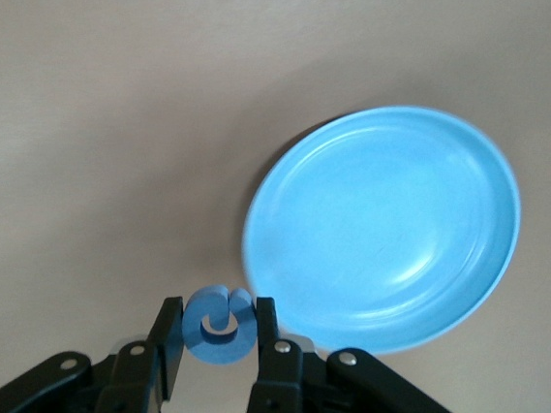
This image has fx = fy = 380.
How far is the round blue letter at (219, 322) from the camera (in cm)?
14.4
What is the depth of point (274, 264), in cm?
28.7
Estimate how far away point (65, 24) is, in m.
0.240
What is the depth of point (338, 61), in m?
0.252
